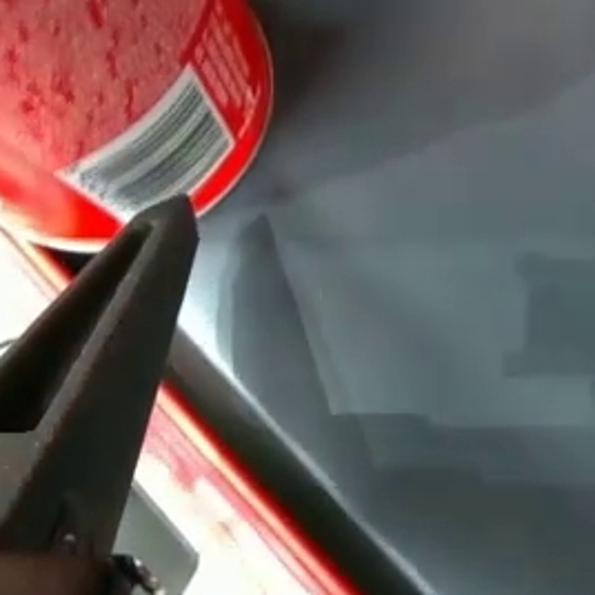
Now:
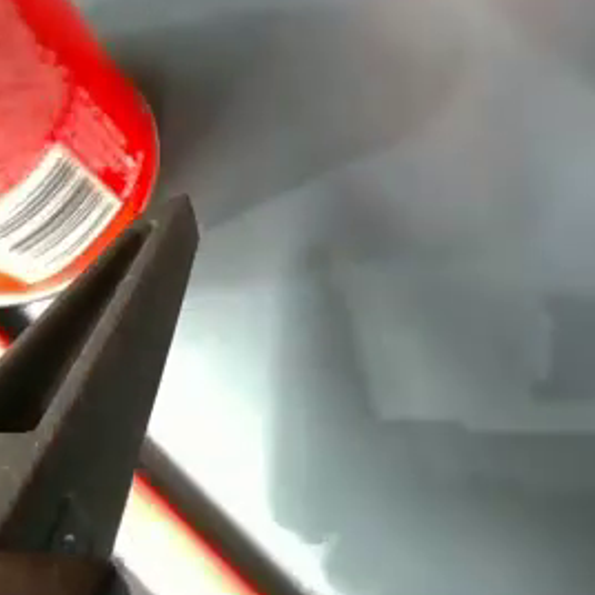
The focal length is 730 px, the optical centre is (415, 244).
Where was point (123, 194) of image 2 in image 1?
[238, 133]
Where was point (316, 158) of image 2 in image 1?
[455, 108]
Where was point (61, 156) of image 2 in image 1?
[190, 82]
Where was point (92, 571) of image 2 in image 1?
on the gripper
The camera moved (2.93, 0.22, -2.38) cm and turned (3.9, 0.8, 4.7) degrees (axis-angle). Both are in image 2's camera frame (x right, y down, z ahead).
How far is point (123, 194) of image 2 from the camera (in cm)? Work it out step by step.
In image 1: (238, 133)
Lens distortion: small
With the camera's turn undone = (238, 133) rotated by (-3.9, -0.8, -4.7) degrees = (222, 198)
Disparity in x = 222 - 123 = 99 px
Pixels from centre = 222 - 415 = -193 px
Depth = (focal length * move right - pixels from centre * move ahead) / disparity = (730 * 2.93 - (-193) * (-2.38)) / 99 = (2138.9 - 459.34) / 99 = 1679.56 / 99 = 17.0 cm
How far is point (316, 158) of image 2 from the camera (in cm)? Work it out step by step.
In image 1: (455, 108)
Lens distortion: small
With the camera's turn undone = (455, 108) rotated by (-3.9, -0.8, -4.7) degrees = (435, 156)
Disparity in x = 435 - 316 = 119 px
Pixels from centre = 435 - 415 = 20 px
Depth = (focal length * move right - pixels from centre * move ahead) / disparity = (730 * 2.93 - 20 * (-2.38)) / 119 = (2138.9 - (-47.6)) / 119 = 2186.5 / 119 = 18.4 cm
